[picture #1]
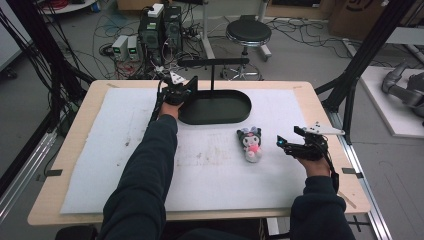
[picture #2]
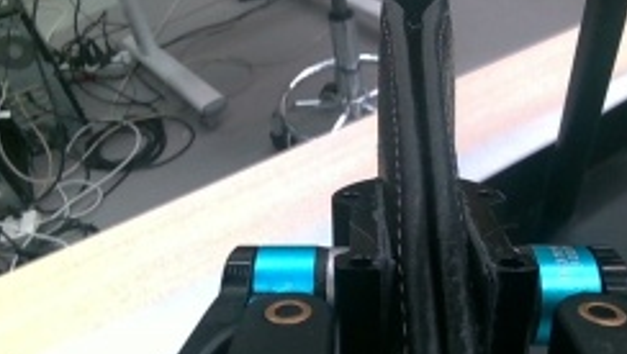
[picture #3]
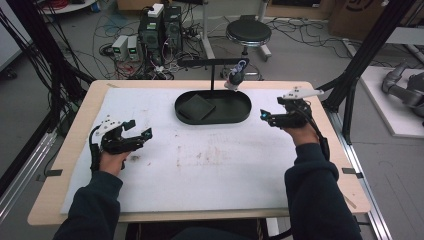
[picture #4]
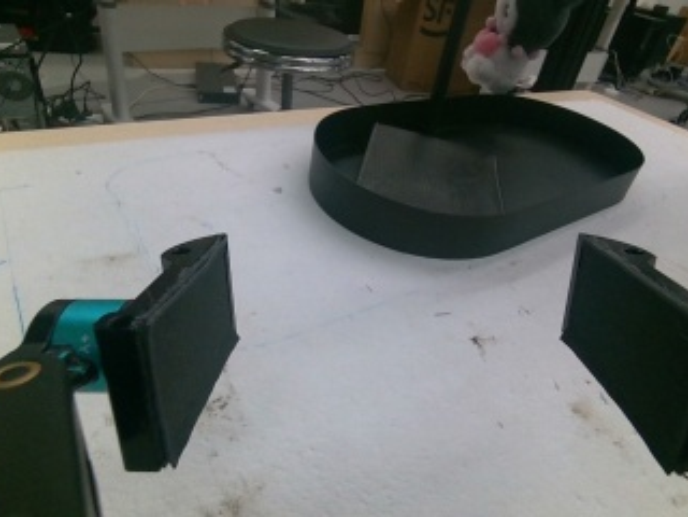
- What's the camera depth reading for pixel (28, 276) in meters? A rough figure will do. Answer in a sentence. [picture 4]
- The range from the camera to pixel (28, 276) is 0.2 m.
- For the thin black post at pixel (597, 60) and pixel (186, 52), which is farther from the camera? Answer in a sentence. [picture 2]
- Comparing the thin black post at pixel (597, 60) with pixel (186, 52), the object at greater depth is pixel (186, 52).
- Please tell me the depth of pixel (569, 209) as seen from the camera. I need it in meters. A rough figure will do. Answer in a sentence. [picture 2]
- Pixel (569, 209) appears at a camera distance of 0.2 m.
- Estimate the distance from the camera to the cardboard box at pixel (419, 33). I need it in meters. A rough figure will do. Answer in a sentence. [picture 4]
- The range from the camera to the cardboard box at pixel (419, 33) is 2.4 m.
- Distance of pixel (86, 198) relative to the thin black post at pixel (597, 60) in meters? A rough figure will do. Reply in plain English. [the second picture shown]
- Straight-line distance, the thin black post at pixel (597, 60) to pixel (86, 198): 1.2 m.
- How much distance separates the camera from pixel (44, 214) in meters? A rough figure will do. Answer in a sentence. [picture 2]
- The depth of pixel (44, 214) is 1.3 m.
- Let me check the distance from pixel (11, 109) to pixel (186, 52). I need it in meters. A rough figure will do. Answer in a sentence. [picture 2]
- The estimated distance from pixel (186, 52) to pixel (11, 109) is 0.5 m.
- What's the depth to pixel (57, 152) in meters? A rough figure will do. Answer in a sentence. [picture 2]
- Relative to the camera, pixel (57, 152) sits at a depth of 1.4 m.
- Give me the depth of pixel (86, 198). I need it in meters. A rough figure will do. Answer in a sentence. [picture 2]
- Seen from the camera, pixel (86, 198) lies at a depth of 1.3 m.
